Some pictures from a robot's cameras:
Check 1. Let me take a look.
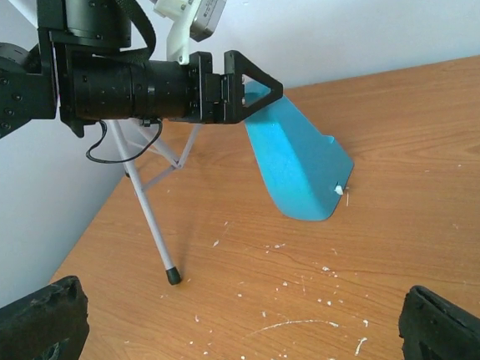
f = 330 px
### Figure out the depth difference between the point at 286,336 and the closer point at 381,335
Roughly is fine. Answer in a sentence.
Depth difference is 5 cm.

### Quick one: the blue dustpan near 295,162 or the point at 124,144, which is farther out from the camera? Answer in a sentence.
The point at 124,144 is the more distant one.

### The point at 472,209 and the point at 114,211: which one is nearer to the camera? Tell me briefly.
Closer: the point at 472,209

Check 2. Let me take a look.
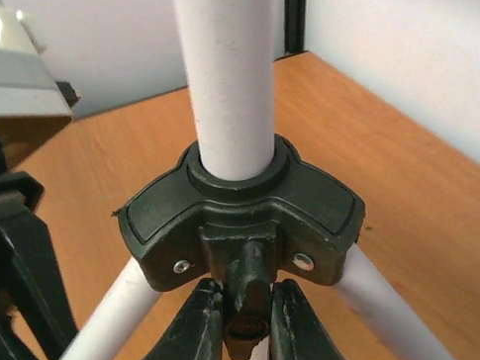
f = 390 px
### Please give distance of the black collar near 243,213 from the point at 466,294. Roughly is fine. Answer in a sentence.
My estimate is 32 cm.

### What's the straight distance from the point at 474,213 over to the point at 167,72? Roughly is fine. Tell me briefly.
Around 51 cm, point to point.

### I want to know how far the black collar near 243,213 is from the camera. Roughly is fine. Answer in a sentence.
It's roughly 9 cm from the lens.

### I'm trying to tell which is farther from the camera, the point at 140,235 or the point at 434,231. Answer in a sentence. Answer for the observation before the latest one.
My answer is the point at 140,235.

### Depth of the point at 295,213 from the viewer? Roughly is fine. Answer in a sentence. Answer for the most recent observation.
I'd estimate 9 cm.

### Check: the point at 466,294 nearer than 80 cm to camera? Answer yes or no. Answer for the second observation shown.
Yes.

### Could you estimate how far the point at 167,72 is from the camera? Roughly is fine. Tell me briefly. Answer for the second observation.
Close to 67 cm.

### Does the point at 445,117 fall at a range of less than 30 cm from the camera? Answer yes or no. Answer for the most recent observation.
No.

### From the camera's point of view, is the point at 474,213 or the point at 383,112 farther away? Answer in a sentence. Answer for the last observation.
It would be the point at 383,112.

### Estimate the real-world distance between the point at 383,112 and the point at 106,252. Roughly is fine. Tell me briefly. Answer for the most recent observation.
Estimated: 40 cm.

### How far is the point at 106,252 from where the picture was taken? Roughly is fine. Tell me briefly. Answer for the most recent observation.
Approximately 39 cm.

